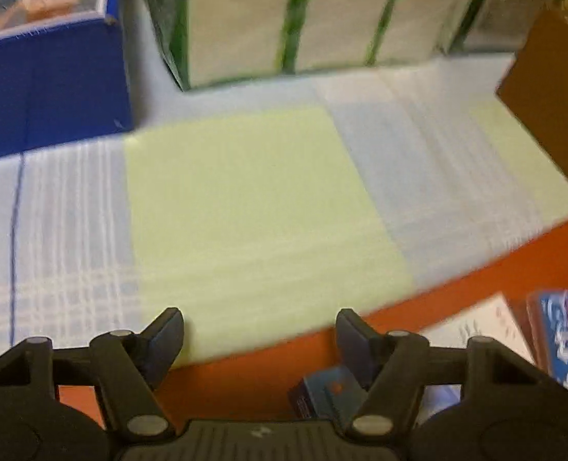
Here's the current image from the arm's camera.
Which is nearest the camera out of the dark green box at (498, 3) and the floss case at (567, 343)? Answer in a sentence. It looks like the floss case is nearer.
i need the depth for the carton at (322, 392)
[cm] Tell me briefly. Looks like 16.9 cm.
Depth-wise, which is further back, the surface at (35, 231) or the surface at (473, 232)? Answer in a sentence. That would be the surface at (473, 232).
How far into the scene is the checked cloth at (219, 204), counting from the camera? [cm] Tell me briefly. 21.6 cm or so.
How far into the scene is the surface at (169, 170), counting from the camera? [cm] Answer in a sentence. It's about 22.2 cm away.
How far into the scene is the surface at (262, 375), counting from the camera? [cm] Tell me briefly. 17.6 cm or so.
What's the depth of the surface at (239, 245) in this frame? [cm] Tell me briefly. Close to 20.6 cm.
